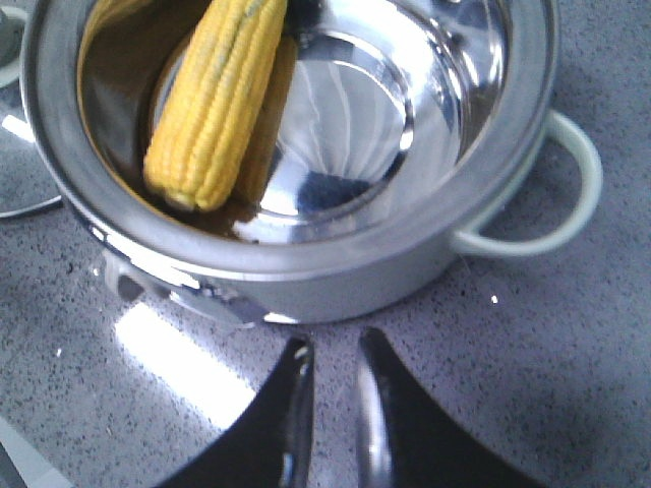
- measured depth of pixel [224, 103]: 10.2 inches
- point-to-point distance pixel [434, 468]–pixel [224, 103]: 9.0 inches
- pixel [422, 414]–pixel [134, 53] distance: 10.5 inches
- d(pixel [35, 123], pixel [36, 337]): 6.6 inches
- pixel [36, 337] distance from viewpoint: 12.6 inches
